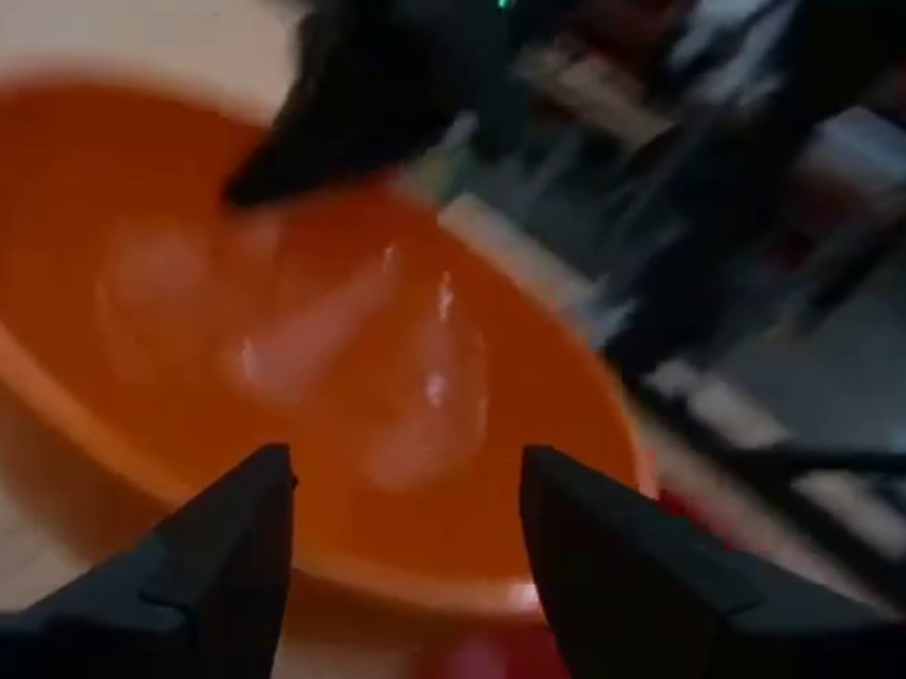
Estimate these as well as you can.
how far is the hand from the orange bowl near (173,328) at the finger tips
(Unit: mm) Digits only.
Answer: 165
